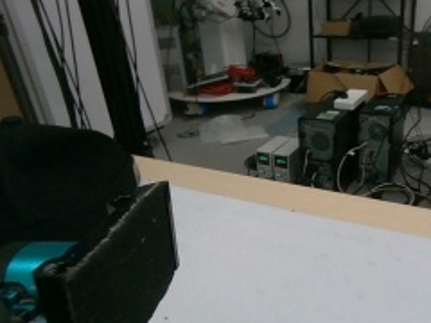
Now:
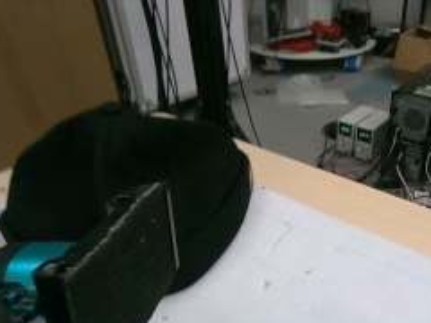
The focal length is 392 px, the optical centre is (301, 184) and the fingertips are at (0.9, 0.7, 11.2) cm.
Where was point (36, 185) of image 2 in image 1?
out of view
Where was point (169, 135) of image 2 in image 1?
[62, 139]
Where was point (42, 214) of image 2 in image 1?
out of view
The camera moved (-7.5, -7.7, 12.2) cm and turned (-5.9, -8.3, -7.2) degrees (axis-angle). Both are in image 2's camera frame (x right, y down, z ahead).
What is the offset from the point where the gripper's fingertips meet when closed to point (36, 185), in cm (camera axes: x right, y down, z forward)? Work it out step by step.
In image 1: out of view, so can't triangulate
Estimated depth ~ 28.6 cm
Right of the camera ~ -19.5 cm
Down from the camera ~ 0.1 cm
Offset = (right, down, depth) - fingertips = (-19.5, 0.1, 28.6) - (0.9, 0.7, 11.2) = (-20.4, -0.6, 17.4) cm
If I closed now, would that point be between the fingertips? no
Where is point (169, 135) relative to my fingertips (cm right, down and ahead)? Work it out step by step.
In image 1: (62, 139)
Lens distortion: small
Corrected for the turn = (62, 139) rotated by (5.9, 8.3, 7.2) degrees = (139, 77)
Parallax in y = 77 - 135 = -58 px
Pixels from centre = 77 - 184 = -107 px
Depth = (focal length * move down - pixels from centre * move ahead) / parallax = (392 * (-7.7) - (-107) * 12.2) / (-58) = (-3018.4 - (-1305.4)) / (-58) = -1713 / (-58) = 29.5 cm
Right of the camera = (x - centre x) * depth / focal length = (169 - 301) * 29.5 / 392 = -9.9 cm
Down from the camera = (y - centre y) * depth / focal length = (135 - 184) * 29.5 / 392 = -3.7 cm
Offset = (right, down, depth) - fingertips = (-9.9, -3.7, 29.5) - (0.9, 0.7, 11.2) = (-10.8, -4.4, 18.3) cm
If I closed now, would that point be between the fingertips? no
